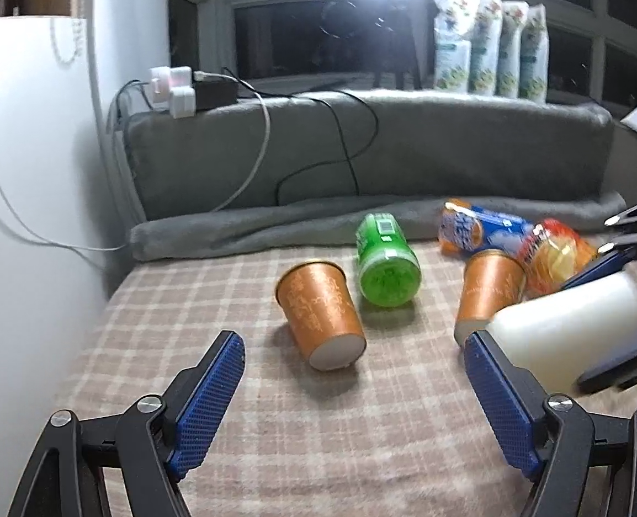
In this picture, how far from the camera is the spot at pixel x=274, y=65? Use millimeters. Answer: 1085 millimeters
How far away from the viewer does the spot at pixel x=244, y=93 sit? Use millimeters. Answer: 441 millimeters
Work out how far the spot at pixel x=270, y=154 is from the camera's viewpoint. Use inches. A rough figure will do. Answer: 18 inches
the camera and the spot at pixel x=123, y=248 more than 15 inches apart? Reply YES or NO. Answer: YES
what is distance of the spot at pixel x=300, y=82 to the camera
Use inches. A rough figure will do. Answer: 43 inches
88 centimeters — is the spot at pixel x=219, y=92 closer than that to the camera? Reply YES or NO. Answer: YES
